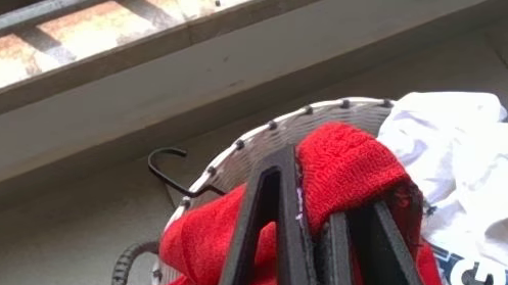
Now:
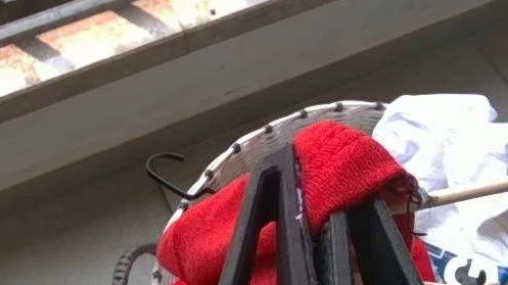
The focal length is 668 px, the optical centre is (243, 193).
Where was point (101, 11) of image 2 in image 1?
[103, 1]
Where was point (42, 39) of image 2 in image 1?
[43, 29]
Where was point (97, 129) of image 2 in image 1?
[99, 121]
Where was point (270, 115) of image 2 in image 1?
[275, 109]
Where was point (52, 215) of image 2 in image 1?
[53, 206]
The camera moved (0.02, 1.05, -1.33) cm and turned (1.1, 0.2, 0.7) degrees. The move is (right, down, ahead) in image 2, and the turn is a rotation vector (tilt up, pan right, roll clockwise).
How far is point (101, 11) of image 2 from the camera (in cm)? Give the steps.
In image 1: (103, 1)
Lens distortion: small
Corrected for the turn = (103, 1) rotated by (-1.1, -0.2, -0.7) degrees = (99, 16)
Shift in y = 16 - 11 = 5 px, too small to triangulate
Depth ~ 82.3 cm
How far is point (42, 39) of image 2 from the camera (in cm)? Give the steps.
In image 1: (43, 29)
Lens distortion: small
Corrected for the turn = (43, 29) rotated by (-1.1, -0.2, -0.7) degrees = (39, 45)
Shift in y = 45 - 39 = 6 px, too small to triangulate
Depth ~ 80.8 cm
